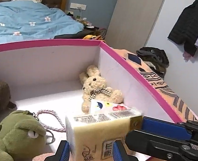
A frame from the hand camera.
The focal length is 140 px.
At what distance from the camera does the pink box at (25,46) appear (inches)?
8.6 inches
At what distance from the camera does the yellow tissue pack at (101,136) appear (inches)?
4.2 inches
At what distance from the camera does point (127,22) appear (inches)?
78.7 inches
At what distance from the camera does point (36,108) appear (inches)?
9.3 inches
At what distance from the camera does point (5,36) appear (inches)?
26.6 inches
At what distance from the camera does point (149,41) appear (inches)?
67.6 inches
